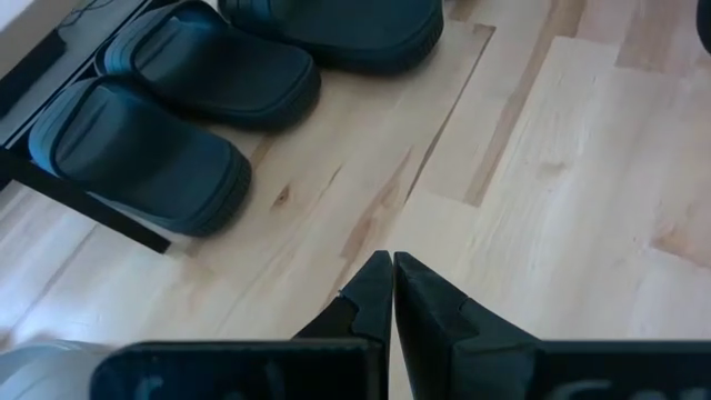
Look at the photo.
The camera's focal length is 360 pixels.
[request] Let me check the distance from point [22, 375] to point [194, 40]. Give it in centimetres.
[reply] 27.8 cm
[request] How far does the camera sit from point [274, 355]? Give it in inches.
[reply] 1.4 in
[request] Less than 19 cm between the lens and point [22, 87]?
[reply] no
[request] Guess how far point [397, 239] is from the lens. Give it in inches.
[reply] 9.0 in
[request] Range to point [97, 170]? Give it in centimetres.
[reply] 29.0 cm
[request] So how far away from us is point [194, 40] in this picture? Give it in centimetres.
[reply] 32.6 cm
